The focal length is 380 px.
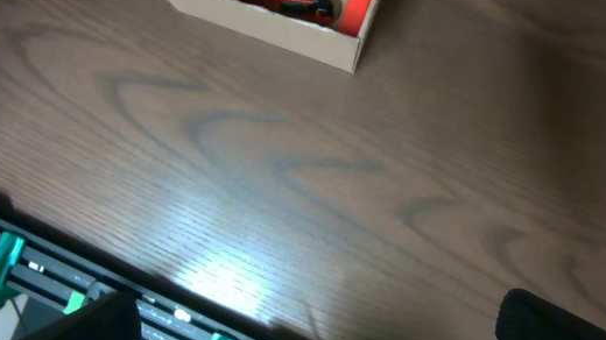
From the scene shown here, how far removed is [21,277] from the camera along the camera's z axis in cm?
38.5

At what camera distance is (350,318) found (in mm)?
380

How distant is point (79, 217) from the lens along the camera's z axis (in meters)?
0.40

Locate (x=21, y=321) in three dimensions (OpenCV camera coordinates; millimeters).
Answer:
(-296, 160, 400)

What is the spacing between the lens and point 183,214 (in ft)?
1.29

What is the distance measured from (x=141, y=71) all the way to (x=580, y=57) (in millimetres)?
442

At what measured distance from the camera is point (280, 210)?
385 millimetres

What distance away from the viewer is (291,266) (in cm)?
38.4

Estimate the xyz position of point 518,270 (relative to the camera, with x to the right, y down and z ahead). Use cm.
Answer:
(21.7, 10.2, 36.9)

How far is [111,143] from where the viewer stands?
39.7cm

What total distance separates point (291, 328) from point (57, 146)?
309 millimetres

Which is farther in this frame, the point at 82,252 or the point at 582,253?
the point at 82,252

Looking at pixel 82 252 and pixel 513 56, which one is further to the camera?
pixel 82 252

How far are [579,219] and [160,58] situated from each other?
45.4cm

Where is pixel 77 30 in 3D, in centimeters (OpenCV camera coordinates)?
(-23.2, -14.3, 39.9)

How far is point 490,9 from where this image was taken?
37.2cm

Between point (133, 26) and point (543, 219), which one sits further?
point (133, 26)

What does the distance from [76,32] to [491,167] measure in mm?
445

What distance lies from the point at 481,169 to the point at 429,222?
0.07 meters

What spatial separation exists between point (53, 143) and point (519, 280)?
49.9cm

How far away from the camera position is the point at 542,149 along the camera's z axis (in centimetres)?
36.8
